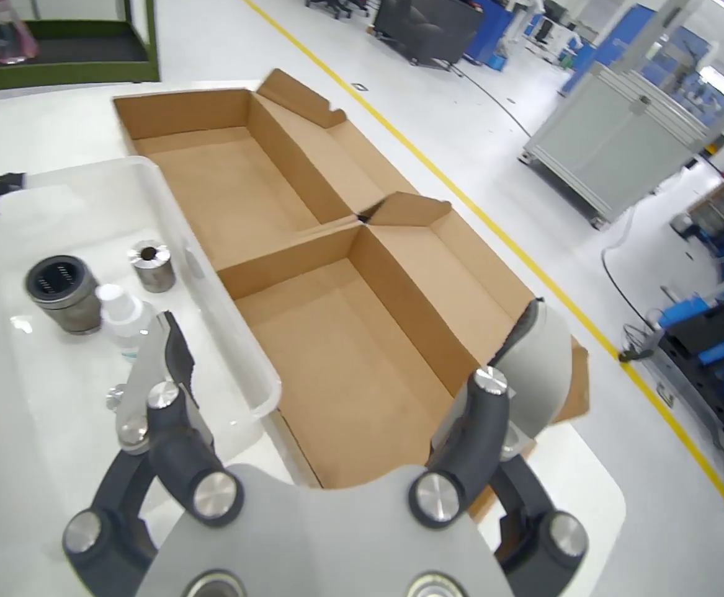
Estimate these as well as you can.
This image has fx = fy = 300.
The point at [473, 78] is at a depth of 359.2 centimetres.
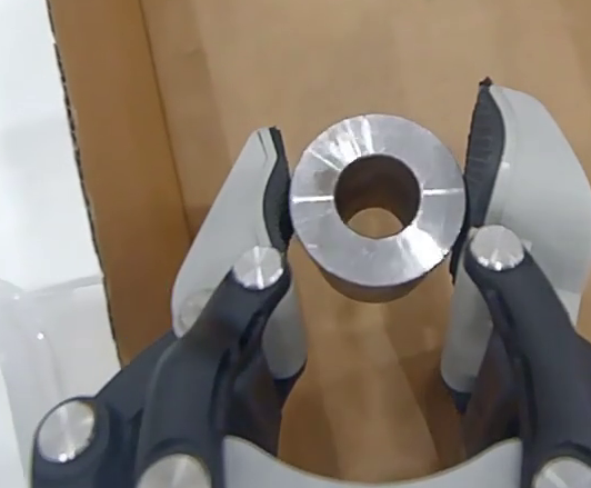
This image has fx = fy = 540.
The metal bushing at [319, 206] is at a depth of 11.2 centimetres.
